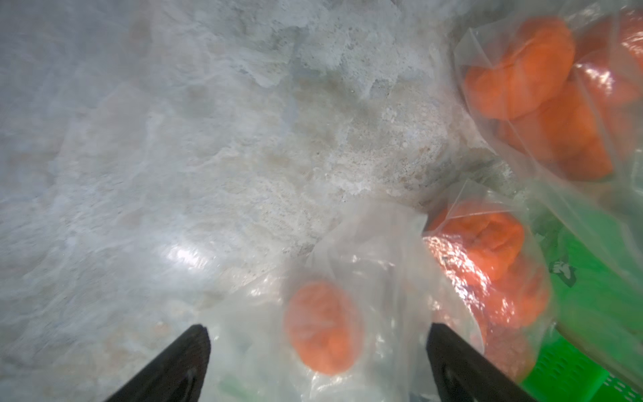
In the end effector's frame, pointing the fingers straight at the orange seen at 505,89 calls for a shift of 6 inches to the right and 3 inches up.
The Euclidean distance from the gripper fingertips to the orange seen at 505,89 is 8 inches.
